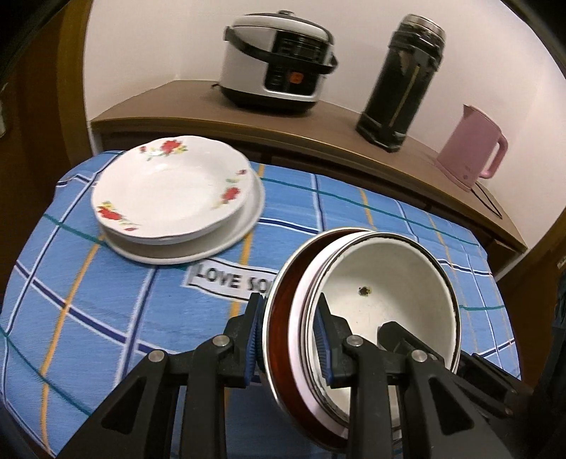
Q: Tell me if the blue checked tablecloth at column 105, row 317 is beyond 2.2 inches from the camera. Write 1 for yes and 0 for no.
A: 1
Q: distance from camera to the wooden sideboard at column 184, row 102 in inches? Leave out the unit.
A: 12.8
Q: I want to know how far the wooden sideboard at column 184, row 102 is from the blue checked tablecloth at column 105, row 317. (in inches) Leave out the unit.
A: 15.5
